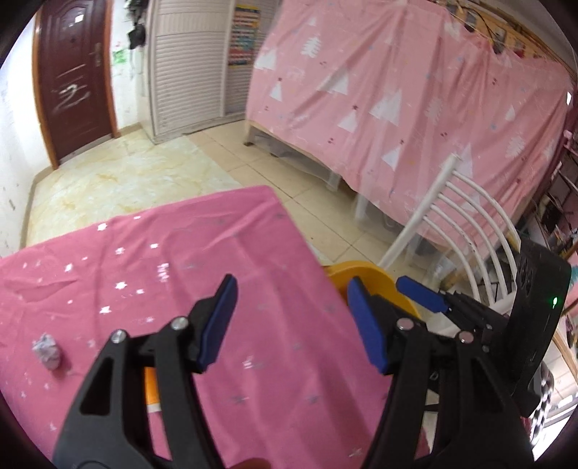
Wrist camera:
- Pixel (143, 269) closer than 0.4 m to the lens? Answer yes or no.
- yes
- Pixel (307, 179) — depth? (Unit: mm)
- Depth: 1675 mm.
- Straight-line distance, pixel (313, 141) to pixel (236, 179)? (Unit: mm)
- My estimate is 605 mm.
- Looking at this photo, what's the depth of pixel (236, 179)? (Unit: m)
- Approximately 1.54 m.
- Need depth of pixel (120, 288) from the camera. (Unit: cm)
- 18 cm.
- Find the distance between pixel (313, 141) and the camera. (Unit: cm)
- Roughly 140 cm from the viewpoint.
